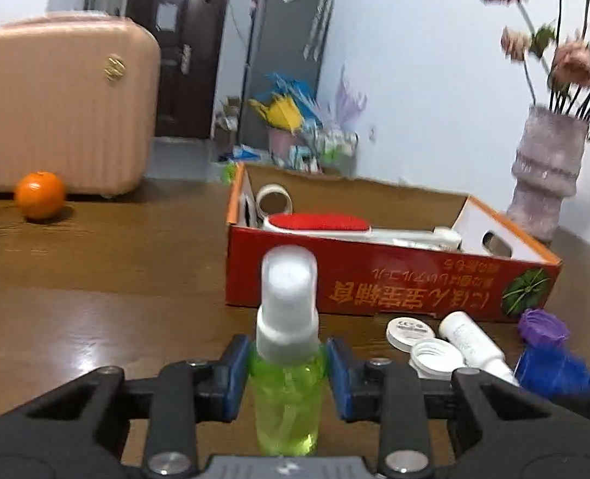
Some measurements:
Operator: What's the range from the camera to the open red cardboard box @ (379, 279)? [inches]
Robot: About 13.0 in
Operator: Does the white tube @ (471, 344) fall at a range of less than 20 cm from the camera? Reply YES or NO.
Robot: NO
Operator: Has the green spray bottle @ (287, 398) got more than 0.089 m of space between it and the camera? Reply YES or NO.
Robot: YES
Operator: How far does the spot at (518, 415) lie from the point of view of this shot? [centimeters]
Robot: About 7.6 cm
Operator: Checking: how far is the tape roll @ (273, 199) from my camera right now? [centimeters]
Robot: About 51.4 cm
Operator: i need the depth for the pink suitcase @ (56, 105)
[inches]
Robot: About 16.9 in
